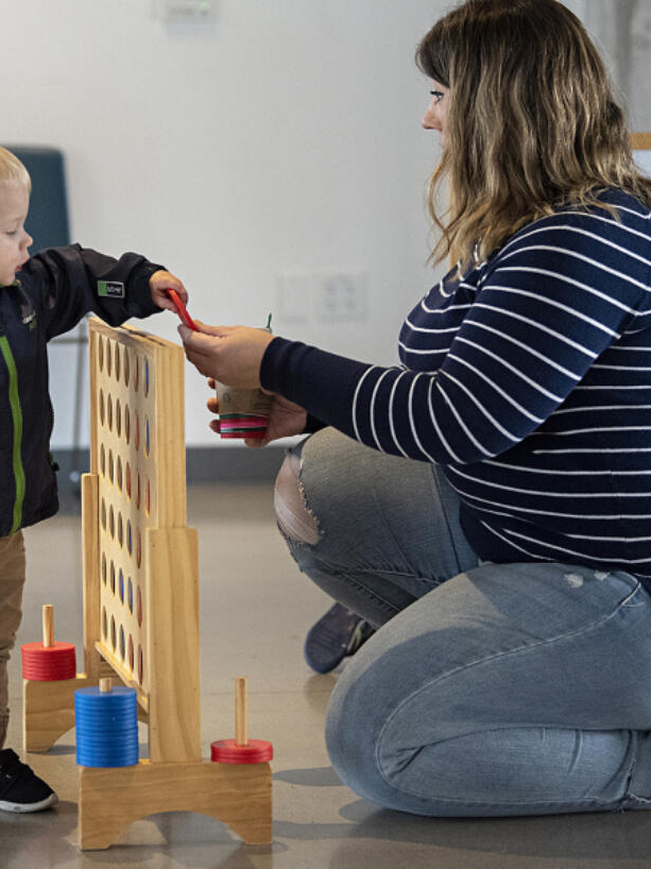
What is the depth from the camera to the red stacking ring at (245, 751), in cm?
339.7
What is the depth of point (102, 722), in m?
3.37
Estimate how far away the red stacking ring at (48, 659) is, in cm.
376.6
